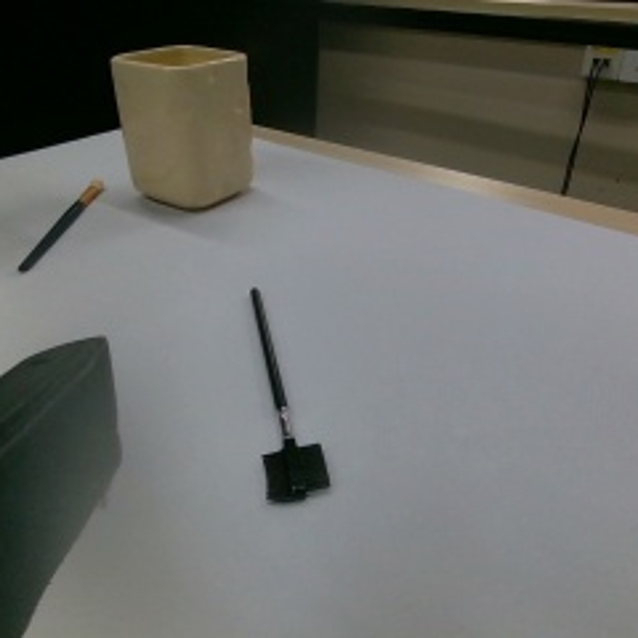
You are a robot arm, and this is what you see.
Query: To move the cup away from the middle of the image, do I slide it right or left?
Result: Left
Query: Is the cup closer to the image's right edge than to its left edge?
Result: No
